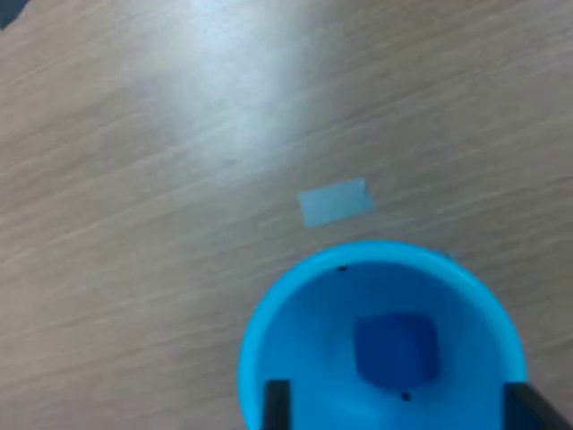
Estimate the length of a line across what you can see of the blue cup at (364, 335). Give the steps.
Real size ≈ 9.4 cm
Opposite edges: (244, 335), (517, 335)
Size in the image = 517 - 244 = 273 px
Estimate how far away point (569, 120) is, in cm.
24.6
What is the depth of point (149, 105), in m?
0.27
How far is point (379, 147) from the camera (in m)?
0.26
